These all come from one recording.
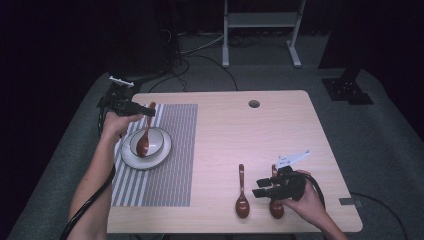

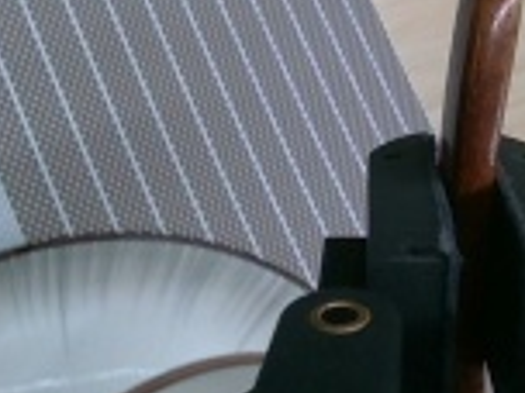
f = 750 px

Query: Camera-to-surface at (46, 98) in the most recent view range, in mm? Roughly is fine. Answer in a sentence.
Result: Seen from the camera, the surface at (46, 98) in the most recent view lies at a depth of 241 mm.
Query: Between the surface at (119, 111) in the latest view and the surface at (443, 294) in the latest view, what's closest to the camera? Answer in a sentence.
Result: Comparing the surface at (119, 111) in the latest view and the surface at (443, 294) in the latest view, the smaller distance from the camera belongs to the surface at (443, 294) in the latest view.
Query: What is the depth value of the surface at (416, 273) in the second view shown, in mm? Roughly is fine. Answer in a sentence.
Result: By my estimate, the surface at (416, 273) in the second view shown is 80 mm from the camera.
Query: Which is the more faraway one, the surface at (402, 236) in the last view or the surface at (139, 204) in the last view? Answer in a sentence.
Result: From the camera's viewpoint, the farther of the surface at (402, 236) in the last view and the surface at (139, 204) in the last view is the surface at (139, 204) in the last view.
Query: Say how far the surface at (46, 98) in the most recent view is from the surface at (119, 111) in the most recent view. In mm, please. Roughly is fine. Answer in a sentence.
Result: The surface at (119, 111) in the most recent view lies at a distance from the surface at (46, 98) in the most recent view of about 22 mm.
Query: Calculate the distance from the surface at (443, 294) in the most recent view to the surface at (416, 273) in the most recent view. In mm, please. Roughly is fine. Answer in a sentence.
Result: A straight line from the surface at (443, 294) in the most recent view to the surface at (416, 273) in the most recent view would be 4 mm long.
